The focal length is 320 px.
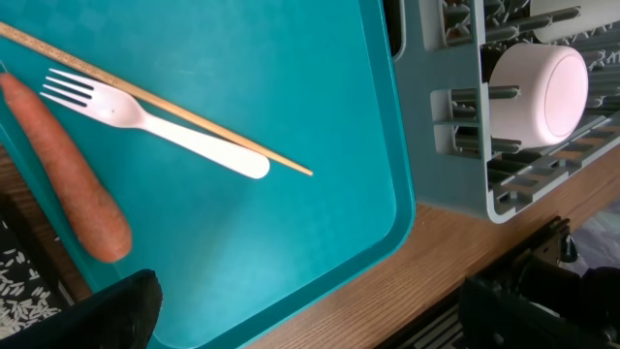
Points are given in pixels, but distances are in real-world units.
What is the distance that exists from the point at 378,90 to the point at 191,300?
26.3cm

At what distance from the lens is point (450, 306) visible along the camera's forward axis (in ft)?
1.407

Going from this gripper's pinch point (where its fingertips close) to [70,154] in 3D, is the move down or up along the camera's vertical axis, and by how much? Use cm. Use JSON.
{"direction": "up", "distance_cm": 4.7}

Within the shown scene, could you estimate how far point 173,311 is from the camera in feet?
0.867

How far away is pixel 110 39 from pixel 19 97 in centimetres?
6.4

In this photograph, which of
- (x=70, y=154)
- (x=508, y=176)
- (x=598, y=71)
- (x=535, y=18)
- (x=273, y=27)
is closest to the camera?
(x=70, y=154)

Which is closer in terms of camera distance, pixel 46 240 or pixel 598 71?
pixel 46 240

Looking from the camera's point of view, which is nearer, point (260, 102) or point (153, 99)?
point (153, 99)

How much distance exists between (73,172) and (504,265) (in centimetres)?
54.6

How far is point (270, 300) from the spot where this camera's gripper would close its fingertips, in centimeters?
23.2

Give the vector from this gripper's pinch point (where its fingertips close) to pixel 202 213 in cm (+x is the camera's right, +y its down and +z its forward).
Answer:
(-8.9, -0.2, 16.5)

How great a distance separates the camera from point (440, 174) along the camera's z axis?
31.3cm

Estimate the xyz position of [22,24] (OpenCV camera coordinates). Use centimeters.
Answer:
(-17.4, -9.1, 18.9)

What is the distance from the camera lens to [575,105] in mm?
323

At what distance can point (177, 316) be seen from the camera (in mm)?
267

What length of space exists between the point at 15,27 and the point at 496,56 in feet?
1.316

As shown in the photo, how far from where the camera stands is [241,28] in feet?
0.814

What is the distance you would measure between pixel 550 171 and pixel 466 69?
19.0cm

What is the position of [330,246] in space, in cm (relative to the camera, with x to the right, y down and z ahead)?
(2.0, 7.4, 32.9)

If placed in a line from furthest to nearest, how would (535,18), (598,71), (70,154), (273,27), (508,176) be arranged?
(598,71)
(508,176)
(535,18)
(273,27)
(70,154)

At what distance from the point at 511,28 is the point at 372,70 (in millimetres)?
121

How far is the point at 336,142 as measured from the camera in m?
0.309

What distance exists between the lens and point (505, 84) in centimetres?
31.3

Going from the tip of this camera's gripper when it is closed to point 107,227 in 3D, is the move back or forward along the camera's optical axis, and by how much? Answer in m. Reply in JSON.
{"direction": "forward", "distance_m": 0.112}

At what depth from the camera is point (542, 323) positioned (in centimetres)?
6.4

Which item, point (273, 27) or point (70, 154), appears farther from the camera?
point (273, 27)

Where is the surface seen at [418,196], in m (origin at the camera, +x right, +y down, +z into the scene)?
(0.120, 0.023, 0.350)
